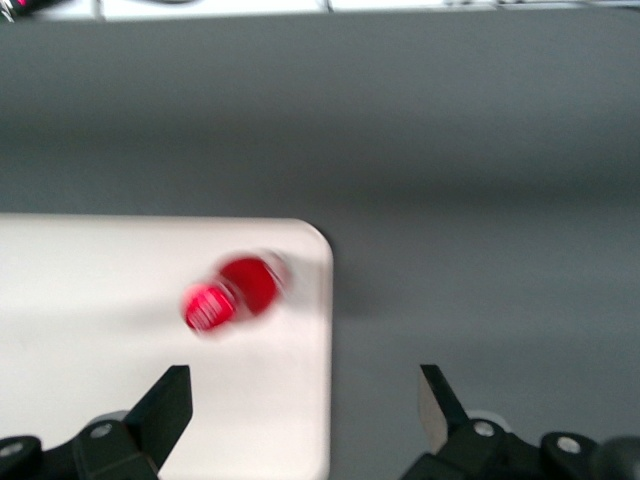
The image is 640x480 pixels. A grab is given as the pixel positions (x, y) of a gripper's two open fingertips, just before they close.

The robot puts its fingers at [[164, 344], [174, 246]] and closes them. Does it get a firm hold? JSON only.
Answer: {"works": false, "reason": "misses"}

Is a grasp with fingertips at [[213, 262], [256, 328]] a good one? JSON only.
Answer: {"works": true}

